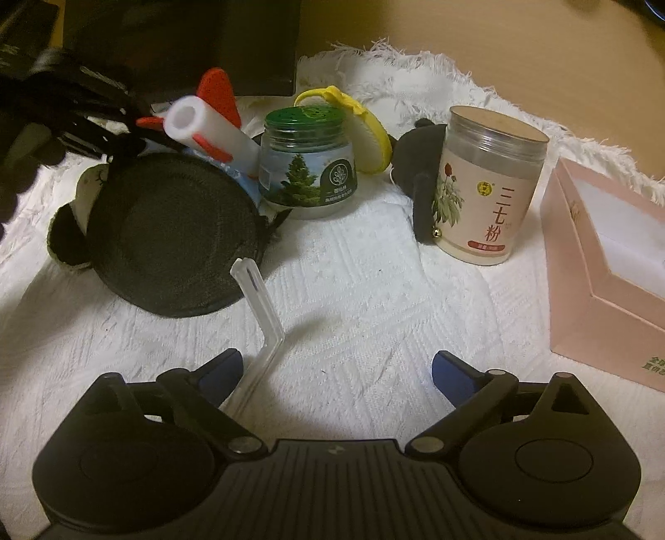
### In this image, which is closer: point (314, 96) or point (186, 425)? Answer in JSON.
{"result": "point (186, 425)"}

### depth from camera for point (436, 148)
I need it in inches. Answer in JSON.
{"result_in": 9.2}

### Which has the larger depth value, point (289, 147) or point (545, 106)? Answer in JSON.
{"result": "point (545, 106)"}

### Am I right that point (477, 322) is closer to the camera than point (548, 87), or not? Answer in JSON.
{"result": true}

